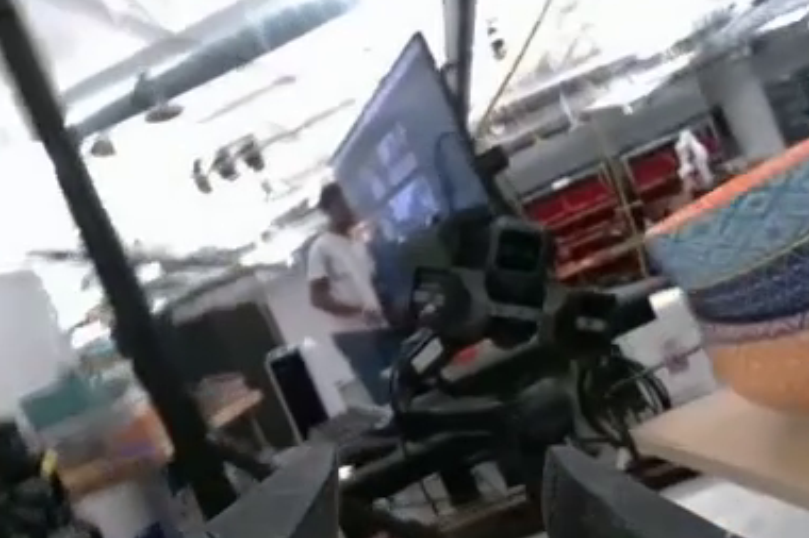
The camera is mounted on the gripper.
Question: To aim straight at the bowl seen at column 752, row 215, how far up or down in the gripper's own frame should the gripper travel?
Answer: 0.004 m up

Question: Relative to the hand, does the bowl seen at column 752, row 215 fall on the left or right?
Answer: Right

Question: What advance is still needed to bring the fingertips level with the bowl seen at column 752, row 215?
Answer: About 0.231 m

